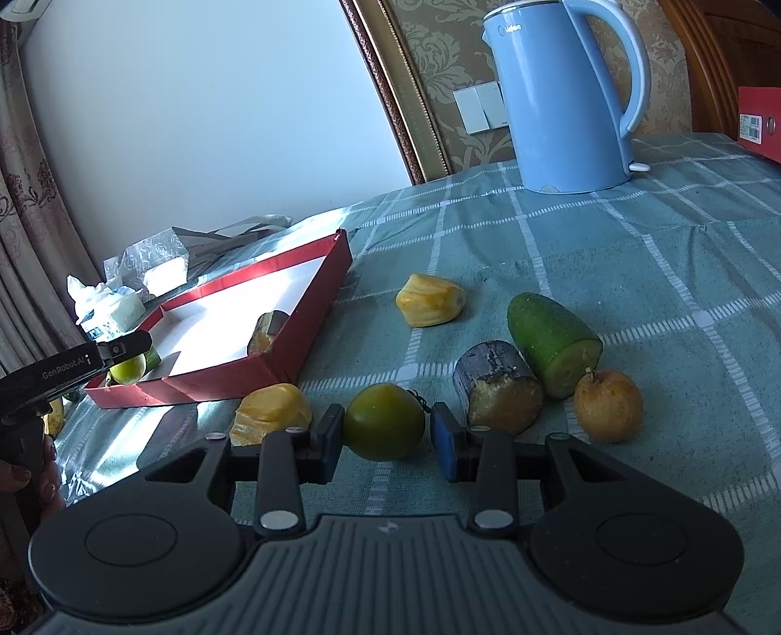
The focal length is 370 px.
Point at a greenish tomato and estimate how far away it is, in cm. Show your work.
Position in the image: (383, 426)
Endpoints: (364, 458), (404, 388)
Span in the image = sqrt((404 - 364)^2 + (458 - 388)^2) = 81 px
True span ≈ 3.0 cm
Depth = focal length * true span / span in the image = 370 * 3.0 / 81 = 13.7 cm
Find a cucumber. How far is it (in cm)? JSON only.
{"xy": [551, 338], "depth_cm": 14.5}
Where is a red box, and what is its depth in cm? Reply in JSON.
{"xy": [229, 380], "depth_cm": 23.6}
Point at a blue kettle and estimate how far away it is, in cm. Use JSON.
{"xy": [570, 131], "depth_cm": 31.5}
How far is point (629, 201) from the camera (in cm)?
29.0
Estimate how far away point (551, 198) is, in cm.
35.8
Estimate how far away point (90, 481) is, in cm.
21.9
